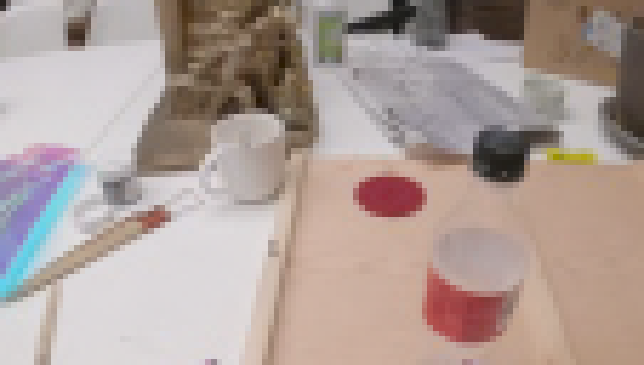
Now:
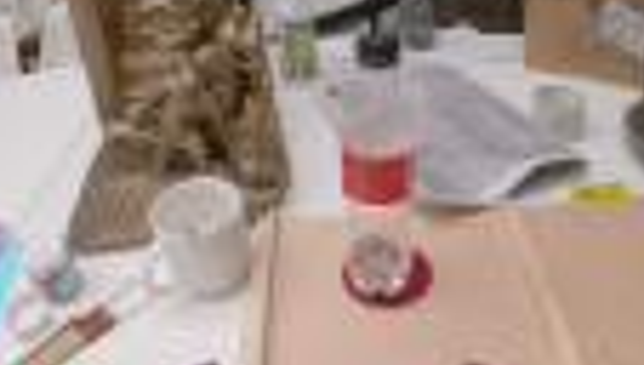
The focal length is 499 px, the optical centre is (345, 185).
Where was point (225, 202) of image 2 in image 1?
[270, 127]
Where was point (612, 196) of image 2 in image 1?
[582, 162]
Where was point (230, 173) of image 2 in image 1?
[273, 113]
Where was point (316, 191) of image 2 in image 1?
[338, 139]
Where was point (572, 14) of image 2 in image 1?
[564, 23]
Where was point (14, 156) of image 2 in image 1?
[75, 108]
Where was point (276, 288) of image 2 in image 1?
[303, 199]
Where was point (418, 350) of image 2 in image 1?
[411, 245]
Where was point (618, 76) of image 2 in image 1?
[603, 78]
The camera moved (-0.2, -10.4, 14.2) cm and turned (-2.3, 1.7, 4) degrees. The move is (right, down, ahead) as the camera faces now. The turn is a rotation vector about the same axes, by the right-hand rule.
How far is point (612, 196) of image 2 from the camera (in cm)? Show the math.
In image 1: (582, 162)
Lens distortion: too large to triangulate
Estimated depth ≈ 56.7 cm
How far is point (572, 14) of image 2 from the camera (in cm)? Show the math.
In image 1: (564, 23)
Lens distortion: too large to triangulate
Estimated depth ≈ 81.1 cm
